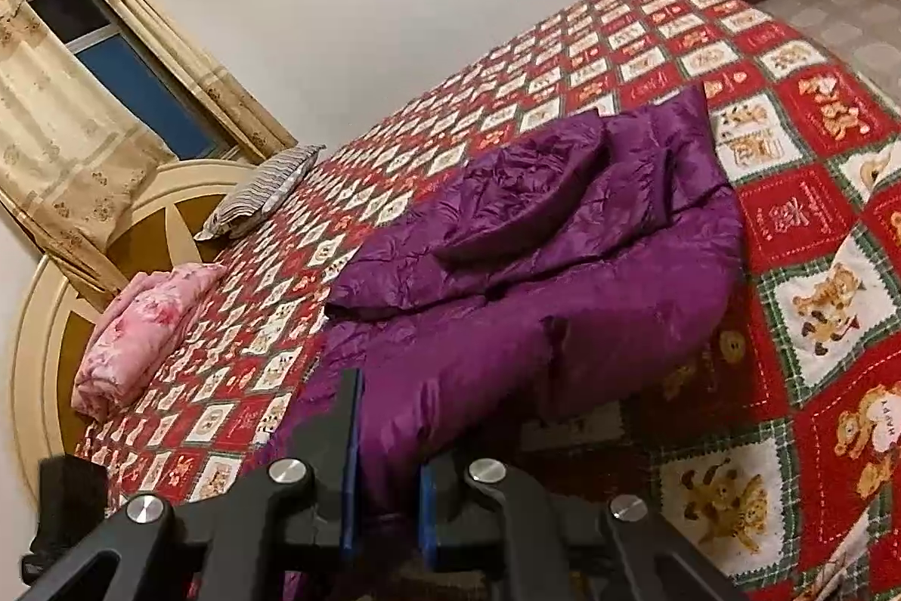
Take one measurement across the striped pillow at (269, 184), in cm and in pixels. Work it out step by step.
Real size ≈ 62.8 cm
Edge pixels: (209, 241), (312, 145)
Size in pixels = √((312 - 209)² + (241 - 145)²) = 141 px
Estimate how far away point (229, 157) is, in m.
2.25
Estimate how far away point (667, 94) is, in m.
0.47
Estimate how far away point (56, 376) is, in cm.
126.0
